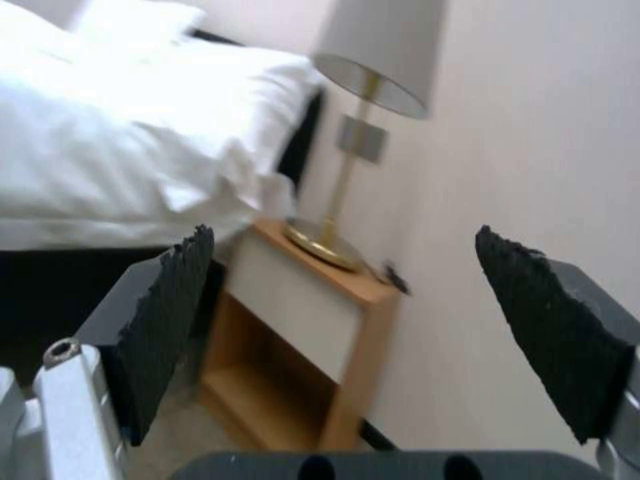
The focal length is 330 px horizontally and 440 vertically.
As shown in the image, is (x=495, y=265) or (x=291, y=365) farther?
(x=291, y=365)

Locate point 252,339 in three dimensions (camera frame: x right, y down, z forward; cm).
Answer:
(-22.3, 24.1, 105.7)

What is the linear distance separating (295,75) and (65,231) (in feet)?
2.711

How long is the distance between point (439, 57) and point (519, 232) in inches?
18.84

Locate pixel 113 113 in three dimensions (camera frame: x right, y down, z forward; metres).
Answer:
(-0.378, -0.175, 0.588)

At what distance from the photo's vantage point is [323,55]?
2.624 feet

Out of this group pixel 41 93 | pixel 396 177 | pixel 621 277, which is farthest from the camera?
pixel 396 177

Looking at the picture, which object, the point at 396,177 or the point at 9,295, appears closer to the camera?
the point at 9,295

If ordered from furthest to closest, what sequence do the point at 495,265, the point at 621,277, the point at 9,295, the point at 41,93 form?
the point at 621,277, the point at 9,295, the point at 41,93, the point at 495,265

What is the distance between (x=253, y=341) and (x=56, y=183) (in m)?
0.667

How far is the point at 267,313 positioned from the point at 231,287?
129 mm

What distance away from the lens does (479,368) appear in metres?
0.944

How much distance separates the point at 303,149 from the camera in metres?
1.239

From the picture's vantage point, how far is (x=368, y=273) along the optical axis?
0.921 metres

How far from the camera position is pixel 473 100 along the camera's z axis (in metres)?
0.991

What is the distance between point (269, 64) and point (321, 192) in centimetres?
38.6

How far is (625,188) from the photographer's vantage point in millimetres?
813

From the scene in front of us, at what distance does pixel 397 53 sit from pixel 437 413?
783 mm

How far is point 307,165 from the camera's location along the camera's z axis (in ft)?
4.134

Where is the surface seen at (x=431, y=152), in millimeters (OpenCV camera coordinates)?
(355, -215, 1044)

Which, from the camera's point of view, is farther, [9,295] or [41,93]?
[9,295]

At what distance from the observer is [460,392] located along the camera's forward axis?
96.3cm

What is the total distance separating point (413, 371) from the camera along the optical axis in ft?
3.382
